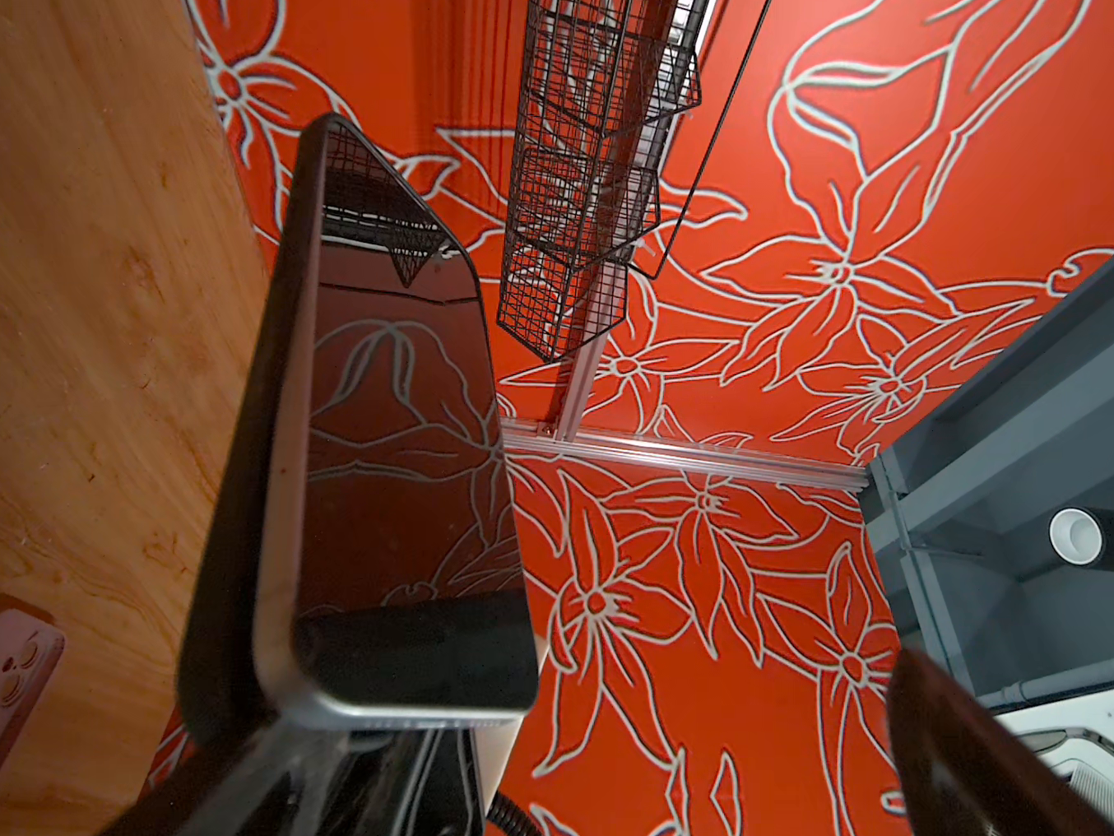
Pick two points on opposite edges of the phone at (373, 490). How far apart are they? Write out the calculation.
Real size ≈ 13.0 cm
Edge pixels: (327, 118), (403, 727)
Size in pixels = √((403 − 327)² + (727 − 118)²) = 614 px
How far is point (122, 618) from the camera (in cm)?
45.4
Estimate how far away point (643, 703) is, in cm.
72.4
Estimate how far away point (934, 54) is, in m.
0.474
